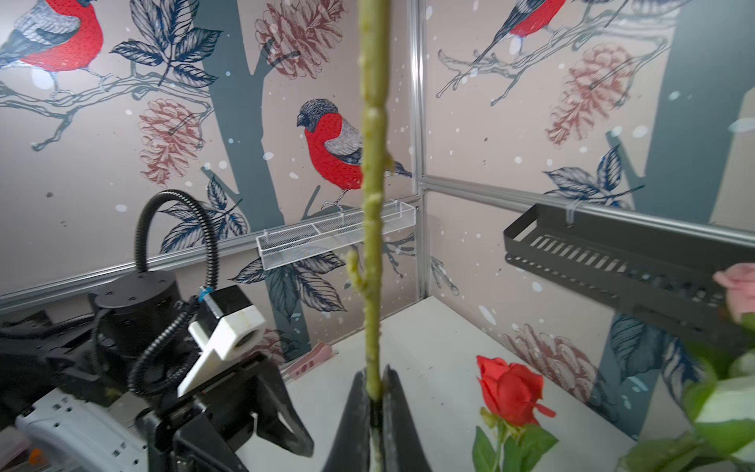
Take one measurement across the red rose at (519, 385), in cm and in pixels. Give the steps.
Physical size ≈ 6.2 cm
Edges: (483, 398), (543, 378)
Apparent size = √((543 − 483)² + (398 − 378)²) = 63 px
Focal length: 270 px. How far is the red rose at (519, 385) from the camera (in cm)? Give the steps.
Distance from the camera = focal length × physical size / apparent size = 270 × 6.2 / 63 = 26.6 cm
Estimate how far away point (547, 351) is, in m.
0.670
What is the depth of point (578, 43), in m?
0.483
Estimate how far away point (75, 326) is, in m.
0.315
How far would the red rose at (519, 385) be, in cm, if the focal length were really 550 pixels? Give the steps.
Distance from the camera = focal length × physical size / apparent size = 550 × 6.2 / 63 = 54.1 cm
